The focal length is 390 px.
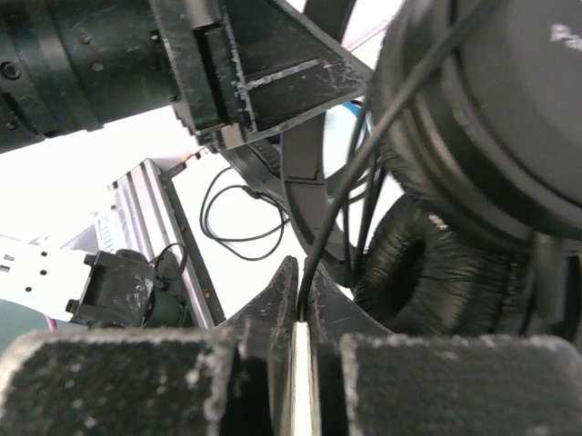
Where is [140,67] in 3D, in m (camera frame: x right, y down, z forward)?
(-0.056, -0.056, 0.148)

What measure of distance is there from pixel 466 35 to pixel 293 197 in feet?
0.43

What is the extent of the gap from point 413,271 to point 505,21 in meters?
0.07

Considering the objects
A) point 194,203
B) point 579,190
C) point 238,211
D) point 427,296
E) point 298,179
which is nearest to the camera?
point 579,190

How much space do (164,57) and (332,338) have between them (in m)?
0.12

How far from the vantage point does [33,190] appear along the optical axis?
0.65 m

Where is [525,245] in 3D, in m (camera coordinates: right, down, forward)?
(0.047, 0.006, 0.077)

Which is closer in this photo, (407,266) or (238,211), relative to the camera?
(407,266)

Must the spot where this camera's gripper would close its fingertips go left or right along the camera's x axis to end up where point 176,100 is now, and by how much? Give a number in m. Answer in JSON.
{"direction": "left", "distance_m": 0.052}

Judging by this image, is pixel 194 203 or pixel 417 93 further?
pixel 194 203

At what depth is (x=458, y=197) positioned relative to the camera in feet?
0.24

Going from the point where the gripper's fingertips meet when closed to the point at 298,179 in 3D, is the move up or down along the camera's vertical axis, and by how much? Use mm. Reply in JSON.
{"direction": "up", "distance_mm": 38}

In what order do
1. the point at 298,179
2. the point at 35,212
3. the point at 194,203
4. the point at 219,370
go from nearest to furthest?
the point at 219,370 → the point at 298,179 → the point at 194,203 → the point at 35,212

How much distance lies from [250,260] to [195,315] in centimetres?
9.9

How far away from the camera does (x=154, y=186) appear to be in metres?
0.65

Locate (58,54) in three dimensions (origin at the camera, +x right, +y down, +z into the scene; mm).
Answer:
(-80, -56, 135)

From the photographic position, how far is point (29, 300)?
36.0cm

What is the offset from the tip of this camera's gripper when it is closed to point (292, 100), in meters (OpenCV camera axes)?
(-0.003, -0.074, 0.038)

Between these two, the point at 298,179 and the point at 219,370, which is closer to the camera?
the point at 219,370

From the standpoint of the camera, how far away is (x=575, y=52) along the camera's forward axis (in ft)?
0.23

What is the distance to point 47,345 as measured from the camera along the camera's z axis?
0.04m

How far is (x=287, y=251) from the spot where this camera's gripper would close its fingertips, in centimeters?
34.6

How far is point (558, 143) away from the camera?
67 mm

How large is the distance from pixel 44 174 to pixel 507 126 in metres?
0.72

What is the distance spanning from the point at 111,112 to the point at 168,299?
1.198ft

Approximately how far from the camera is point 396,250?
119 mm

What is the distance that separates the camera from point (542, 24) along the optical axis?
7.0 cm
